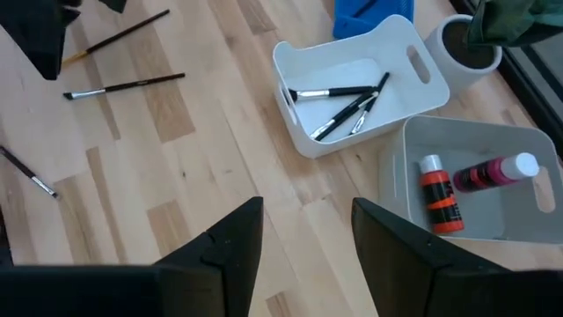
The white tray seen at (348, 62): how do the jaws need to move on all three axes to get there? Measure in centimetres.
right by 9.0 cm, up by 4.3 cm, forward by 36.2 cm

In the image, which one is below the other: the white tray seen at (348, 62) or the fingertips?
the fingertips

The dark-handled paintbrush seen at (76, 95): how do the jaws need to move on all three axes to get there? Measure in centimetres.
left by 27.9 cm, up by 0.5 cm, forward by 28.0 cm

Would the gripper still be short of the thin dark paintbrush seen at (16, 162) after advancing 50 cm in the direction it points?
no

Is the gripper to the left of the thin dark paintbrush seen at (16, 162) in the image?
no

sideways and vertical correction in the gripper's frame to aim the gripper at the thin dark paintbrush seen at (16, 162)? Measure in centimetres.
left by 32.6 cm, down by 6.5 cm

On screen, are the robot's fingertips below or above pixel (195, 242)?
above

